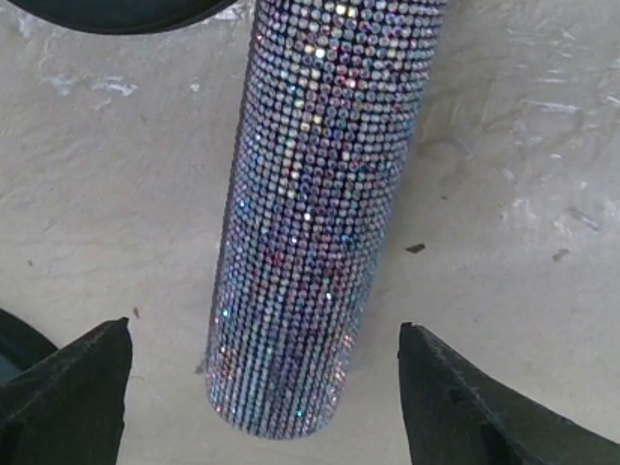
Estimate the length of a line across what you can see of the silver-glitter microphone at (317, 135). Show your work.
Actual span ≈ 3.7 cm
Edges: (241, 116), (404, 158)
Apparent span = √((404 − 241)² + (158 − 116)²) = 168 px
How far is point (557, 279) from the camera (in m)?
0.176
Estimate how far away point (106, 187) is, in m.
0.194
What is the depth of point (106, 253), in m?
0.204
